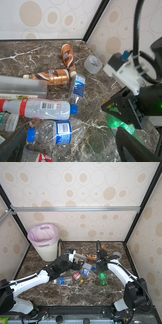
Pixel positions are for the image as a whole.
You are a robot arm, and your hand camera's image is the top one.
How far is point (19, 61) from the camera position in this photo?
0.349m

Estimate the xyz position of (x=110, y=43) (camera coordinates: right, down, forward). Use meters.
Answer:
(0.195, -0.236, 0.645)

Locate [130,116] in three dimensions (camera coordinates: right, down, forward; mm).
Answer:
(100, 68, 200)

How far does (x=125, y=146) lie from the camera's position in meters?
0.083

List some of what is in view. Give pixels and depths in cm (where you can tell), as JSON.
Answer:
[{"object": "blue label", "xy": [58, 132], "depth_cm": 23.4}, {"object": "clear tape roll", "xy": [93, 64]}, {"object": "frosted bottle", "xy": [9, 87], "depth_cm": 23.4}, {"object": "red-capped bottle", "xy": [34, 108], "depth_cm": 24.1}]

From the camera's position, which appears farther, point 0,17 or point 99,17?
point 99,17

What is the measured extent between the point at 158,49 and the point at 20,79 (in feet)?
1.062

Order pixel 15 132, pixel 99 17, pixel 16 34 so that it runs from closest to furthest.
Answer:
1. pixel 15 132
2. pixel 16 34
3. pixel 99 17

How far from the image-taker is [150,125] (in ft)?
1.693

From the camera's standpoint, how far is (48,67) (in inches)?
15.96

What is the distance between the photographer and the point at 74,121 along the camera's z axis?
0.283 m

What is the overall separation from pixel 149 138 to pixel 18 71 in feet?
2.075

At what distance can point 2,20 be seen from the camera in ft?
1.137

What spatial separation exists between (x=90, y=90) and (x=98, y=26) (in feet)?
1.553

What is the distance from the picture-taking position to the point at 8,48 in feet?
1.167

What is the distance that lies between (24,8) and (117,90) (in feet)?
1.960

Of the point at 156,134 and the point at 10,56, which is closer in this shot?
the point at 10,56

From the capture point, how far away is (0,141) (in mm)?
175
